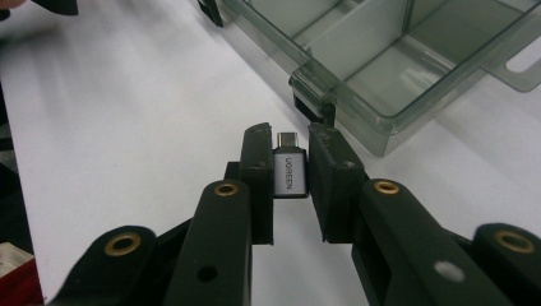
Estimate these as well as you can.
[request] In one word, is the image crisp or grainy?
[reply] Grainy
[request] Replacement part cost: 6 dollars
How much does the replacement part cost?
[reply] 6 dollars
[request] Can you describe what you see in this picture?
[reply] Black gripper fingers are holding a small silver adapter over a white surface, with a clear plastic compartment box nearby.
[request] Which would the camera see as farther away: point (x=207, y=158) or the small silver USB adapter at (x=290, y=172)?
[reply] Point (x=207, y=158)
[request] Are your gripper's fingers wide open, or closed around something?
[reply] Closed around something
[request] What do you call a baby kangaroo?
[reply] A joey
